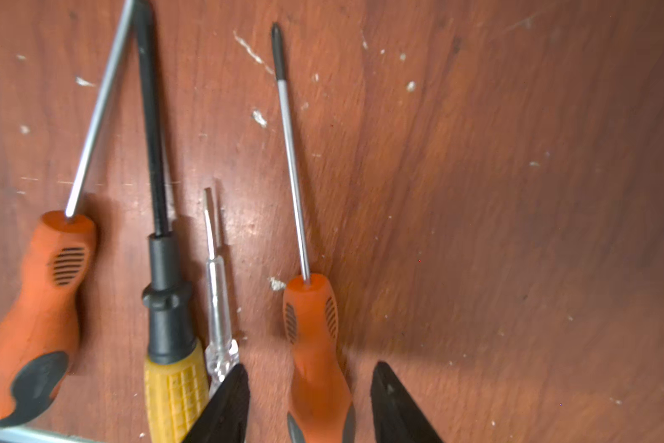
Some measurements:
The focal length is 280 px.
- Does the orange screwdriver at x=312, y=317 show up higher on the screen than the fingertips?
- Yes
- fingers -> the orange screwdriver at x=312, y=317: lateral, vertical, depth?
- Right 1 millimetre, up 16 millimetres, forward 10 millimetres
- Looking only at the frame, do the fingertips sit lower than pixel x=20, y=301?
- Yes
